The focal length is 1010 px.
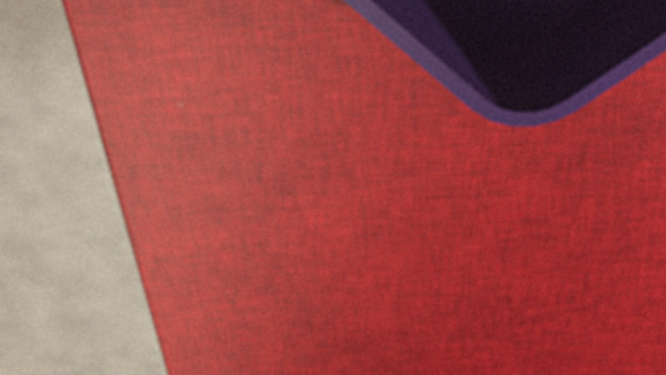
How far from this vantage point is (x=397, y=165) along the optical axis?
47.7cm

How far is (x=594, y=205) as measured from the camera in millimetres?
495

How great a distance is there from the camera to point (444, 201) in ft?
1.618

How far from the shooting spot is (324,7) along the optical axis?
1.364 ft

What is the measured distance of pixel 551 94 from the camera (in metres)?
0.396

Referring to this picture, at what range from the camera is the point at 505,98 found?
1.302 feet

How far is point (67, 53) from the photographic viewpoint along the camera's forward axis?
1242mm
